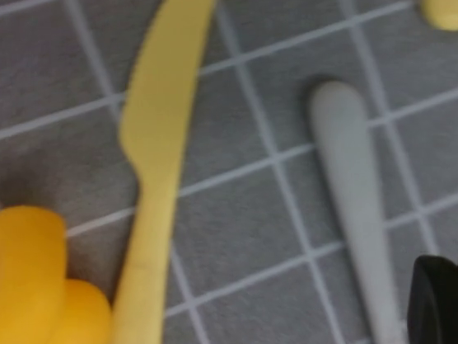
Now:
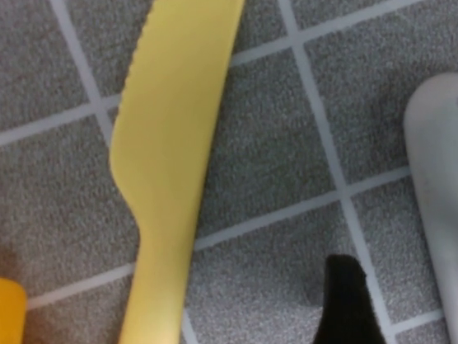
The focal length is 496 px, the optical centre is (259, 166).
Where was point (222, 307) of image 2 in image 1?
[195, 238]
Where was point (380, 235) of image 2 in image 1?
[300, 188]
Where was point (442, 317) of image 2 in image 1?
[344, 245]
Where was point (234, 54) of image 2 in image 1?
[200, 67]
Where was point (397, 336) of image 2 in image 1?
[316, 258]
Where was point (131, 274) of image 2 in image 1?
[132, 214]
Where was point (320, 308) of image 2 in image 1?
[264, 239]
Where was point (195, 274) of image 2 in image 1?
[178, 214]
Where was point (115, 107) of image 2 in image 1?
[122, 100]
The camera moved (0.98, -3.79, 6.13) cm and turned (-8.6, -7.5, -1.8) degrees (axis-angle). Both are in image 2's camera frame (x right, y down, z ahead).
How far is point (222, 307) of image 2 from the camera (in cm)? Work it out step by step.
Same point in image 1: (195, 238)
Lens distortion: small
With the camera's turn undone = (195, 238) rotated by (8.6, 7.5, 1.8) degrees = (260, 162)
Shift in y = 162 - 307 = -145 px
Pixels from centre = 162 - 166 = -4 px
Depth = (focal length · move down - pixels from centre · move ahead) / shift = (496 · (-3.79) - (-4) · 6.13) / (-145) = (-1879.84 - (-24.52)) / (-145) = -1855.32 / (-145) = 12.8 cm
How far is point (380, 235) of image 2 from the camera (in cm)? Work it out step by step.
Same point in image 1: (300, 188)
Lens distortion: small
With the camera's turn undone = (300, 188) rotated by (8.6, 7.5, 1.8) degrees = (367, 115)
Shift in y = 115 - 235 = -120 px
Pixels from centre = 115 - 166 = -51 px
Depth = (focal length · move down - pixels from centre · move ahead) / shift = (496 · (-3.79) - (-51) · 6.13) / (-120) = (-1879.84 - (-312.63)) / (-120) = -1567.21 / (-120) = 13.1 cm
